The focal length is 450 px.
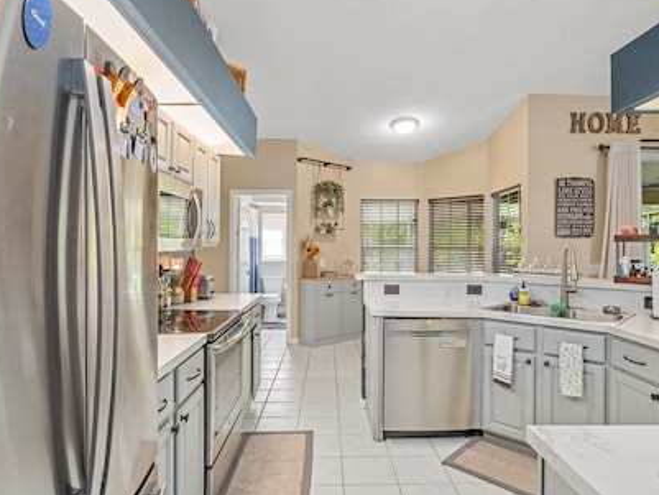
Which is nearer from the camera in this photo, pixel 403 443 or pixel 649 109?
pixel 649 109

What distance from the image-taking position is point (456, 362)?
120 inches

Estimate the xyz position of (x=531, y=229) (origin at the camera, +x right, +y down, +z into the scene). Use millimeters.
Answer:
(2078, -185, 4541)

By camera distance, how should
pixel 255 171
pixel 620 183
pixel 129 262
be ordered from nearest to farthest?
1. pixel 129 262
2. pixel 620 183
3. pixel 255 171

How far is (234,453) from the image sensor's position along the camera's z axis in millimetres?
2783

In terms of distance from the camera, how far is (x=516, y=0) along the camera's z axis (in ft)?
10.5

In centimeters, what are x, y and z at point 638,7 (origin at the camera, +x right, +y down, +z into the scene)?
(233, -181, 330)

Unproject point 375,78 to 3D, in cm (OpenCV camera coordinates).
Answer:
(46, -167, 443)

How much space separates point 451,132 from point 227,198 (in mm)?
3024

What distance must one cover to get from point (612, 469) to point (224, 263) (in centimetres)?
542

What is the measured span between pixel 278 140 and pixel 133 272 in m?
5.03

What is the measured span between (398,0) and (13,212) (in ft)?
10.4

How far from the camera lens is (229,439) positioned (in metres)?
2.61

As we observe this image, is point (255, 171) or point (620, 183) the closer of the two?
point (620, 183)

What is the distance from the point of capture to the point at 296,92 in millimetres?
4760

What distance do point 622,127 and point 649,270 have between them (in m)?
2.11

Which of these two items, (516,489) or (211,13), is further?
(211,13)

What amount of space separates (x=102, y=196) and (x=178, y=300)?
8.76 feet

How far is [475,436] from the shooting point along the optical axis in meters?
3.09

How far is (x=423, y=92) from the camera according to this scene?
4.71 metres

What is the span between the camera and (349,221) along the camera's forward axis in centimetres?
686

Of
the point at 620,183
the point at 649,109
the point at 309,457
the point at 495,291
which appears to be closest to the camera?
the point at 649,109

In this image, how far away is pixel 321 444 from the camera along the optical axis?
9.94 feet
